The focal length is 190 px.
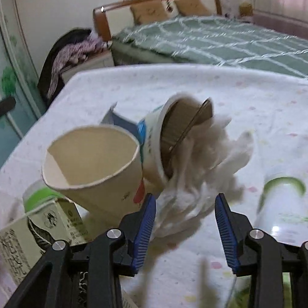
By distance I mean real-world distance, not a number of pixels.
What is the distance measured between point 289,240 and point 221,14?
3.276m

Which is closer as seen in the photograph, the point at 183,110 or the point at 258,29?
the point at 183,110

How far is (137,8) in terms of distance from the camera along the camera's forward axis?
1736 millimetres

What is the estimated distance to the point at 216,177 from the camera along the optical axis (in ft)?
0.510

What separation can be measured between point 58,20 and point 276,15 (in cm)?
305.7

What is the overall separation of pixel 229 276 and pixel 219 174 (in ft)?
0.295

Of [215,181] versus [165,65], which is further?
[165,65]

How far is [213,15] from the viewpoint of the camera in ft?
6.796

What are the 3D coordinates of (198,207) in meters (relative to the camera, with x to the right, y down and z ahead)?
(0.036, 0.044, 0.145)

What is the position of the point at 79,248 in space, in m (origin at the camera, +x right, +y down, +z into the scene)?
(-0.037, 0.045, 0.076)

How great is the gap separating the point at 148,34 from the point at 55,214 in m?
1.932

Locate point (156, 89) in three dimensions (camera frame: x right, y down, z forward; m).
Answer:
(0.002, -0.119, 0.335)

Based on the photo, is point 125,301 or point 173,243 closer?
point 125,301

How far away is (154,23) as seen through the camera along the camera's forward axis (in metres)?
1.718

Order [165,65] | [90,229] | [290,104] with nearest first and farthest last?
1. [90,229]
2. [290,104]
3. [165,65]

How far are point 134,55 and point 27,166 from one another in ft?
4.567

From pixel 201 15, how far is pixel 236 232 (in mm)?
2752

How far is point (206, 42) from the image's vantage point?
117.3cm

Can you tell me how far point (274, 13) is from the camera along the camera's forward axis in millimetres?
1821

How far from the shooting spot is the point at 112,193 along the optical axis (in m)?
0.114

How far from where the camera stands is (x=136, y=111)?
0.302 metres

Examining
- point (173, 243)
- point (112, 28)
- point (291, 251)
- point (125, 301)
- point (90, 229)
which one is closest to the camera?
point (291, 251)

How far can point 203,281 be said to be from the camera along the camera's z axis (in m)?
0.121
